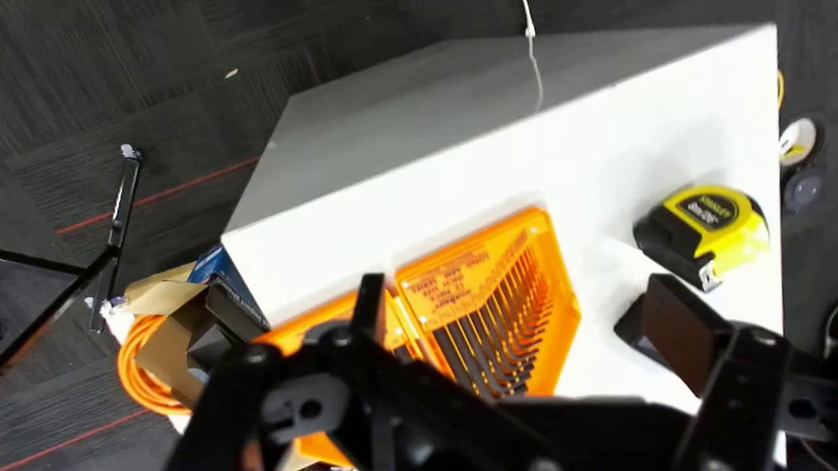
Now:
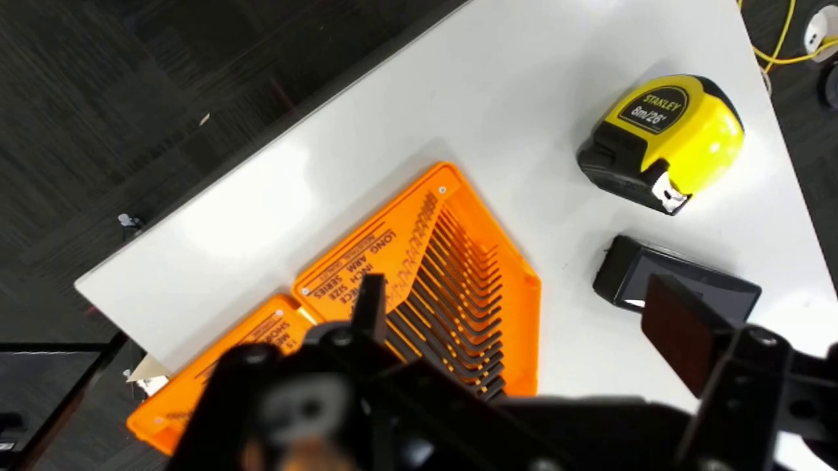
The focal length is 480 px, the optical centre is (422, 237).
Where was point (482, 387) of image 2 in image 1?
[510, 389]
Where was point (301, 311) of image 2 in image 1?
[397, 300]
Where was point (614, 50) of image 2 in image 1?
[683, 153]
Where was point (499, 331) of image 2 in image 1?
[537, 348]
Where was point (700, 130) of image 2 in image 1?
[744, 238]
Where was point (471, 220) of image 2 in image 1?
[545, 257]
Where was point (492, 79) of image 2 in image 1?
[591, 154]
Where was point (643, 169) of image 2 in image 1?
[696, 255]
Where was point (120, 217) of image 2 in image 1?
[123, 147]
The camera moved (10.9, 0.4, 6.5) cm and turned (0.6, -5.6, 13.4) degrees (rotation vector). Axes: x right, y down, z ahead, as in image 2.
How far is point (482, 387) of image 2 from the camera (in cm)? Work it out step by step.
In image 1: (510, 389)
Lens distortion: small
Corrected for the turn = (510, 389) rotated by (-0.6, 5.6, -13.4) degrees = (594, 368)
Parallax in x = 594 − 482 = 112 px
Pixels from centre = 594 − 422 = 172 px
Depth = (focal length × move right − pixels from centre × move ahead) ÷ parallax = (480 × 10.9 − 172 × 6.5) ÷ 112 = (5232 − 1118) ÷ 112 = 4114 ÷ 112 = 36.7 cm
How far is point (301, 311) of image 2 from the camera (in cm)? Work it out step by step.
In image 1: (397, 300)
Lens distortion: small
Corrected for the turn = (397, 300) rotated by (-0.6, 5.6, -13.4) degrees = (459, 304)
Parallax in x = 459 − 301 = 158 px
Pixels from centre = 459 − 422 = 37 px
Depth = (focal length × move right − pixels from centre × move ahead) ÷ parallax = (480 × 10.9 − 37 × 6.5) ÷ 158 = (5232 − 240.5) ÷ 158 = 4991.5 ÷ 158 = 31.6 cm
